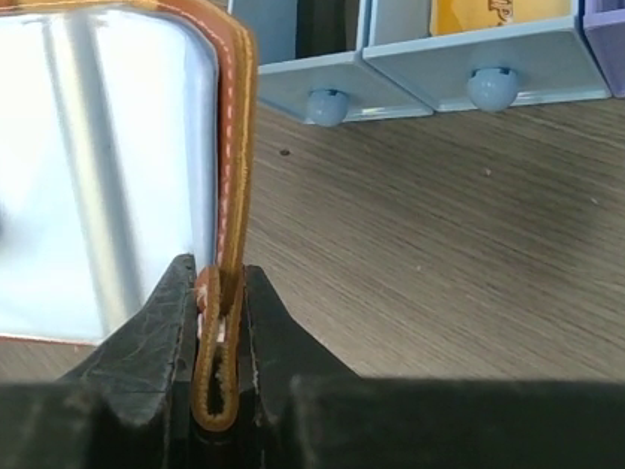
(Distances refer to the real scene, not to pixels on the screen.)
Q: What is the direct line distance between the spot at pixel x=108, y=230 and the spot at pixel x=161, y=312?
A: about 0.054 m
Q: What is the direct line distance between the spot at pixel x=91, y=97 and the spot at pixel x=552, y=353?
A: about 0.213 m
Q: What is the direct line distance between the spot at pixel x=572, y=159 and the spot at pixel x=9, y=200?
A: about 0.223 m
